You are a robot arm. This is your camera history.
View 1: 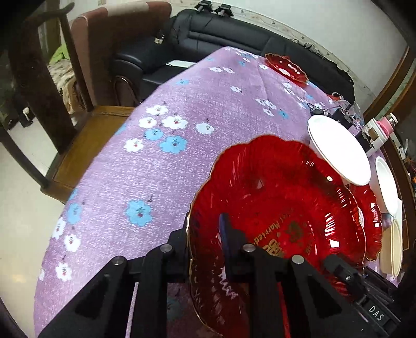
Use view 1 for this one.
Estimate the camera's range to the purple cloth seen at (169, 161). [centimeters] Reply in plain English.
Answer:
That's 14.7 cm.
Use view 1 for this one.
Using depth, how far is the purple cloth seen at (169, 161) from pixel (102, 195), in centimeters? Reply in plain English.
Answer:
Around 7.0 cm, point to point.
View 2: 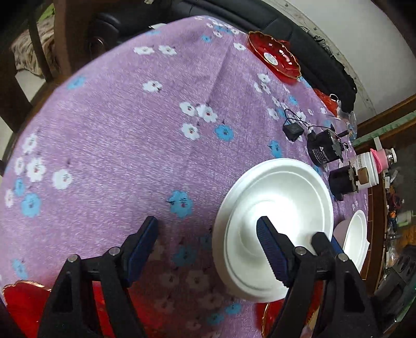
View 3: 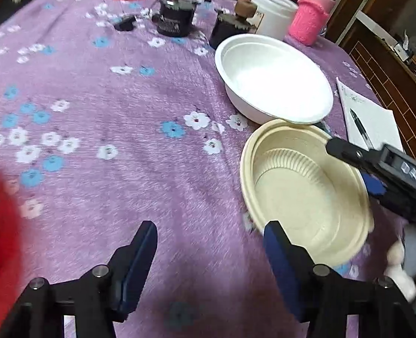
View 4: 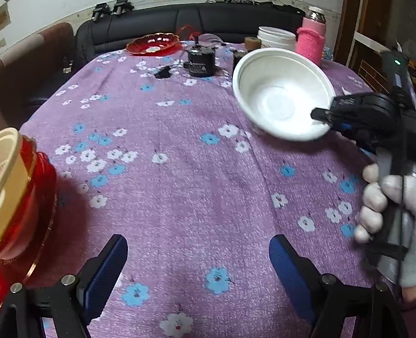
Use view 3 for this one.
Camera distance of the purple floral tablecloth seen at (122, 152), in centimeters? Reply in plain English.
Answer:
Its depth is about 20.2 cm.
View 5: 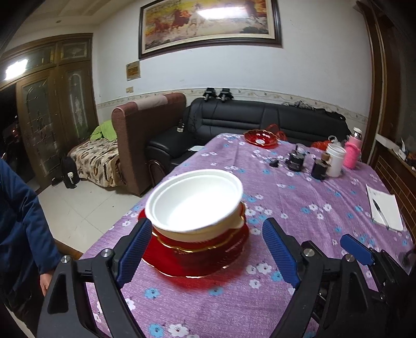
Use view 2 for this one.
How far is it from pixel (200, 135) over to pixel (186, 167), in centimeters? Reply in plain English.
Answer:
~3.9 cm
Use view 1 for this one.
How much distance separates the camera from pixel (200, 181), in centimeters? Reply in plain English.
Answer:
14.6 cm from the camera.
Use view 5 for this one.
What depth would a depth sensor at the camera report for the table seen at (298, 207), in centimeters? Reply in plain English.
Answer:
35.6 cm from the camera.
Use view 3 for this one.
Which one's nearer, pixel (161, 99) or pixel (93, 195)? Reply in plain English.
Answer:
Should be pixel (93, 195).
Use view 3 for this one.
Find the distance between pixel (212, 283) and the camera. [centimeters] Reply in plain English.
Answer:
Maybe 16.5 cm.
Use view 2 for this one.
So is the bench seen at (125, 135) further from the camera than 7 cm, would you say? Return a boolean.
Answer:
True
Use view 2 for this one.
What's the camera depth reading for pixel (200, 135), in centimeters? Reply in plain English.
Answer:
The depth is 16.3 cm.
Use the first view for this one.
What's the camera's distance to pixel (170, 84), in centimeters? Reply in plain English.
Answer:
21.7 cm from the camera.
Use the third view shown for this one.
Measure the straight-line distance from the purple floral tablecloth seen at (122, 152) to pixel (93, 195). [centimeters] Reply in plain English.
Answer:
I get 4.9 cm.
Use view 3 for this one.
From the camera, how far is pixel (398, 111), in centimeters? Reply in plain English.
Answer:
Pixel (398, 111) sits about 74.9 cm away.
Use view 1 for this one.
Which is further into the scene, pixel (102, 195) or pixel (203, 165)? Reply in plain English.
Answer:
Pixel (203, 165) is further away.
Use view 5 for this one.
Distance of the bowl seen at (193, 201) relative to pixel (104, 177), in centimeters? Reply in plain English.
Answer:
Best guess: 169.1 cm.
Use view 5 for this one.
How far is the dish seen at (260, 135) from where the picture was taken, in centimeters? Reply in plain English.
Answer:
76.4 cm from the camera.
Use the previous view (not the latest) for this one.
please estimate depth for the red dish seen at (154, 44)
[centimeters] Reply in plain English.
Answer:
Close to 56.2 cm.
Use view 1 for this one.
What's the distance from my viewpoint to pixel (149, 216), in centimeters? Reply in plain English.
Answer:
11.9 cm or so.
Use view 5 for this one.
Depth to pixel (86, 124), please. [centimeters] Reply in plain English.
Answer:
Approximately 235.8 cm.
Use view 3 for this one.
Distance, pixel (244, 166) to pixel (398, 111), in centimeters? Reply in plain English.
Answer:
It's about 104.3 cm.
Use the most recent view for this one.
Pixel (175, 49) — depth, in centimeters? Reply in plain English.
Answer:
The camera is 156.3 cm from pixel (175, 49).
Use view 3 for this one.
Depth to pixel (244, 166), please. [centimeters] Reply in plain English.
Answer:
Maybe 18.3 cm.
